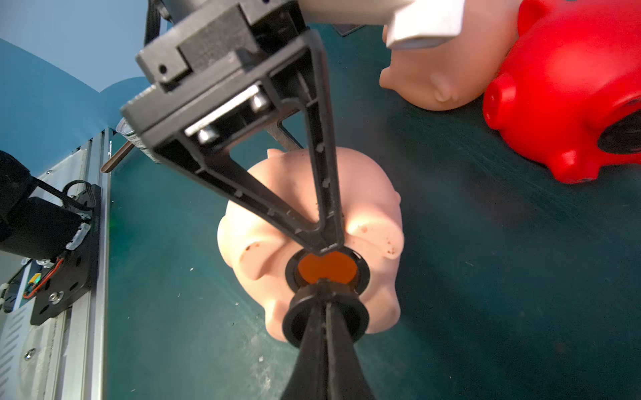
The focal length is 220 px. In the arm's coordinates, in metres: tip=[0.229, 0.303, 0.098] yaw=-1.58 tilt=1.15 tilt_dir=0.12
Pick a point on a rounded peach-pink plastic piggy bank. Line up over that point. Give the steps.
Rounded peach-pink plastic piggy bank: at (441, 77)
Going straight down, the gripper lands at: (354, 344)
Error right in the picture ~ 0.107 m
Error up in the picture ~ 0.182 m
Picture right, in the arm's axes = (cos(yaw), sin(yaw)) = (cos(-1.58), sin(-1.58)) = (-0.009, -1.000)
Picture up, in the arm's axes = (-sin(yaw), cos(yaw)) = (1.000, -0.009)
Move = error right * picture right + error up * picture up = 0.107 * (-0.009, -1.000) + 0.182 * (1.000, -0.009) = (0.181, -0.109) m
Goal = tip + move = (0.229, 0.303) + (0.181, -0.109) = (0.410, 0.194) m
Distance to move = sqrt(0.181**2 + (-0.109)**2) = 0.211 m
Lined up before the move (within 0.02 m)? 0.211 >= 0.02, so no
